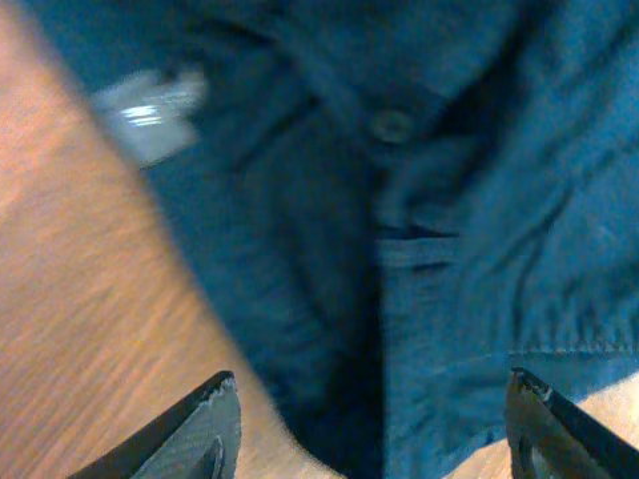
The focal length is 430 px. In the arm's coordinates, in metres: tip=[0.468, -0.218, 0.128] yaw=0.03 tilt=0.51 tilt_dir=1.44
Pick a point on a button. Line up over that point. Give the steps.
Button: at (393, 125)
Going straight down, the gripper lands at: (350, 320)
Error right in the image ≈ 0.021 m
Error up in the image ≈ 0.098 m
Image right, in the arm's axes = (cos(yaw), sin(yaw)) = (cos(0.03), sin(0.03)) = (1.000, 0.030)
Image up, in the arm's axes = (-sin(yaw), cos(yaw)) = (-0.030, 1.000)
Move = error right × image right + error up × image up = 0.021 × (1.000, 0.030) + 0.098 × (-0.030, 1.000) = (0.018, 0.099) m
New position = tip + move = (0.468, -0.218) + (0.018, 0.099) = (0.486, -0.119) m
Length of the move = √(0.018² + 0.099²) = 0.101 m
Lined up already (within 0.02 m)? 0.101 ≥ 0.02, so no
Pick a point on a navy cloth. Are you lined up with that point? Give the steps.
Navy cloth: at (482, 190)
Going straight down, the gripper lands at: (350, 320)
Error right in the image ≈ 0.066 m
Error up in the image ≈ 0.065 m
Image right, in the arm's axes = (cos(yaw), sin(yaw)) = (cos(0.03), sin(0.03)) = (1.000, 0.030)
Image up, in the arm's axes = (-sin(yaw), cos(yaw)) = (-0.030, 1.000)
Move = error right × image right + error up × image up = 0.066 × (1.000, 0.030) + 0.065 × (-0.030, 1.000) = (0.064, 0.067) m
New position = tip + move = (0.468, -0.218) + (0.064, 0.067) = (0.532, -0.151) m
Length of the move = √(0.064² + 0.067²) = 0.093 m
Lined up (within 0.02 m)? 0.093 ≥ 0.02, so no
